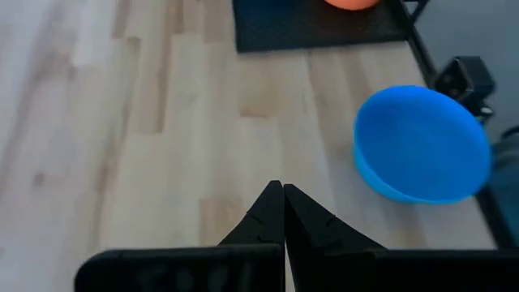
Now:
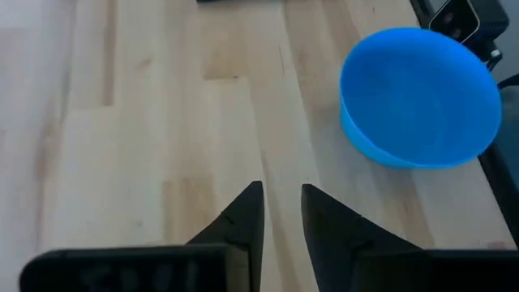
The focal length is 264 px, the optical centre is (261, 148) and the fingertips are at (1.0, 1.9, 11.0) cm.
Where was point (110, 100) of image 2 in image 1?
[161, 129]
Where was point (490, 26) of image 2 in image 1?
[480, 88]
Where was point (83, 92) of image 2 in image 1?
[140, 120]
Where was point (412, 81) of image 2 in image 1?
[416, 129]
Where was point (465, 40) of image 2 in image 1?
[460, 99]
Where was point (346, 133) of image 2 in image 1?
[358, 169]
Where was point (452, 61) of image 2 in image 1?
[449, 115]
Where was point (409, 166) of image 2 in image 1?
[412, 201]
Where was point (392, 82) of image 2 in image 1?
[399, 129]
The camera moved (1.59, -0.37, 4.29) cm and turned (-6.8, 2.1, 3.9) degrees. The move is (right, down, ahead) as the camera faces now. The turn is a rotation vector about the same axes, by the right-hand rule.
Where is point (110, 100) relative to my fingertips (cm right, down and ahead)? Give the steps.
Same point in image 1: (161, 129)
Lens distortion: small
Without the rotation = (161, 129) rotated by (6.8, -2.1, -3.9) degrees = (146, 104)
Parallax in x = 146 − 110 = 36 px
Pixels from centre = 146 − 261 = -115 px
Depth = (focal length × move right − pixels from centre × move ahead) ÷ parallax = (264 × 1.59 − (-115) × 4.29) ÷ 36 = (419.76 − (-493.35)) ÷ 36 = 913.11 ÷ 36 = 25.4 cm
Right of the camera ≈ -14.7 cm
Down from the camera ≈ -4.6 cm
Offset = (right, down, depth) − fingertips = (-14.7, -4.6, 25.4) − (1.0, 1.9, 11.0) = (-15.7, -6.5, 14.4) cm
Between the fingers? no
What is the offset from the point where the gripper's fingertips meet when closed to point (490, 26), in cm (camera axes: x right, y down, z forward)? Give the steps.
Same point in image 1: (480, 88)
Lens distortion: small, but the point shifts too little to triangulate reliably
Depth ≈ 21.0 cm
Right of the camera ≈ 18.4 cm
Down from the camera ≈ -9.9 cm
Offset = (right, down, depth) − fingertips = (18.4, -9.9, 21.0) − (1.0, 1.9, 11.0) = (17.4, -11.8, 10.0) cm
Between the fingers? no
